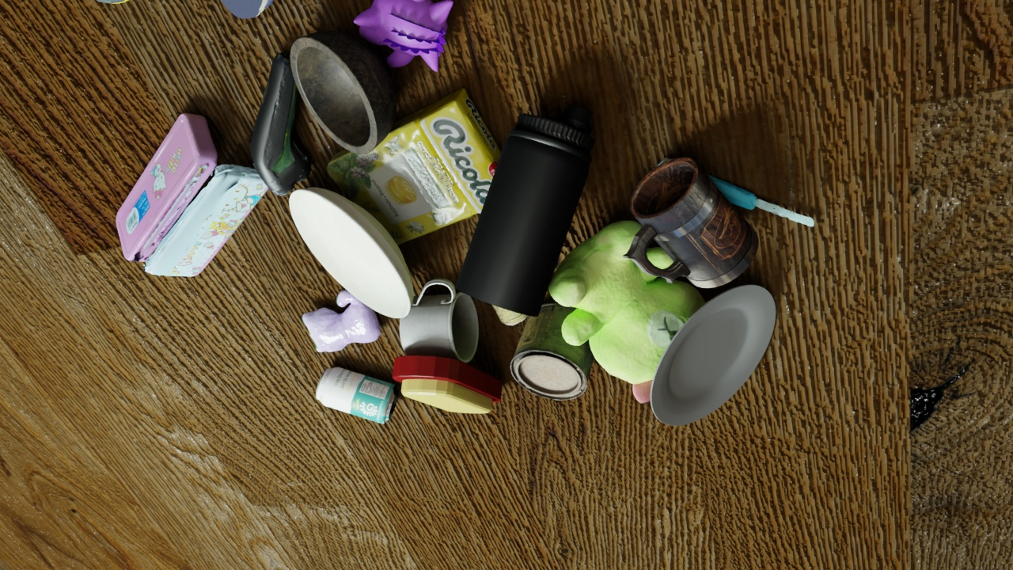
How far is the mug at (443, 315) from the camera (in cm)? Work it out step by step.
Edge pixels: (438, 278), (438, 356)
True span parallel to the image plane: about 9.1 cm
Span in pixels = 356 - 278 = 78 px
Focal length: about 730 px
Distance from the camera = focal length * true span / span in pixels = 730 * 9.1 / 78 = 85.2 cm
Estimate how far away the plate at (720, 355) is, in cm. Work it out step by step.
Edge pixels: (767, 290), (657, 419)
True span parallel to the image plane: about 18.1 cm
Span in pixels = sqrt((767 - 657)^2 + (419 - 290)^2) = 170 px
Distance from the camera = focal length * true span / span in pixels = 730 * 18.1 / 170 = 77.7 cm
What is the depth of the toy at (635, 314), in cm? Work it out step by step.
Edge pixels: (565, 256), (674, 337)
True span parallel to the image plane: about 14.4 cm
Span in pixels = sqrt((674 - 565)^2 + (337 - 256)^2) = 136 px
Distance from the camera = focal length * true span / span in pixels = 730 * 14.4 / 136 = 77.3 cm
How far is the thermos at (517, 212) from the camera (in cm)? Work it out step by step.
Edge pixels: (569, 106), (500, 311)
True span parallel to the image plane: about 20.8 cm
Span in pixels = sqrt((569 - 500)^2 + (311 - 106)^2) = 216 px
Distance from the camera = focal length * true span / span in pixels = 730 * 20.8 / 216 = 70.3 cm
